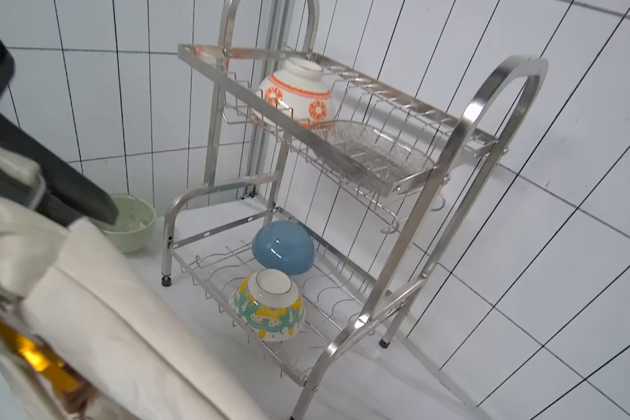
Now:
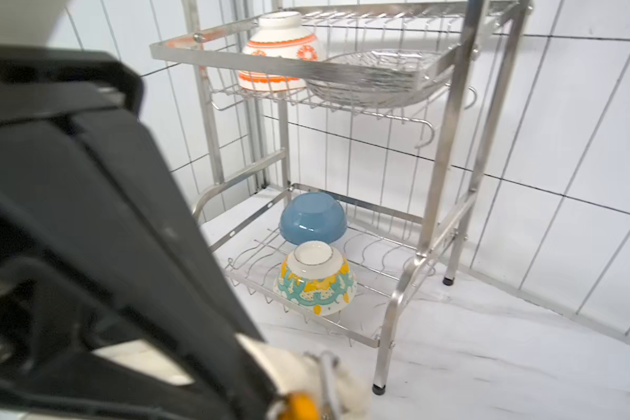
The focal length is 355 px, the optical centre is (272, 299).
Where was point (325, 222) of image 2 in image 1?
[295, 254]
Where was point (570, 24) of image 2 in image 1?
[533, 172]
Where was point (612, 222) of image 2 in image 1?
[522, 342]
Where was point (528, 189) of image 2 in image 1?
[468, 290]
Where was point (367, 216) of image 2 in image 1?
[334, 259]
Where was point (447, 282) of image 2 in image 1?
[383, 344]
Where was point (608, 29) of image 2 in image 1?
[558, 189]
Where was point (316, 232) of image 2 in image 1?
[284, 260]
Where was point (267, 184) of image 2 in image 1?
[255, 193]
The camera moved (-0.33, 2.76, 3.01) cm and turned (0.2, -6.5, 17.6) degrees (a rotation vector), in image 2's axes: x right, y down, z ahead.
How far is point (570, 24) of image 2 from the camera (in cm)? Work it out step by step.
Same point in image 1: (533, 172)
Lens distortion: small, but non-square pixels can throw off triangulation
Depth ≈ 38.2 cm
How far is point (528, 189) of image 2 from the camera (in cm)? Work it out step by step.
Same point in image 1: (468, 290)
Lens distortion: small, but non-square pixels can throw off triangulation
Depth ≈ 48.7 cm
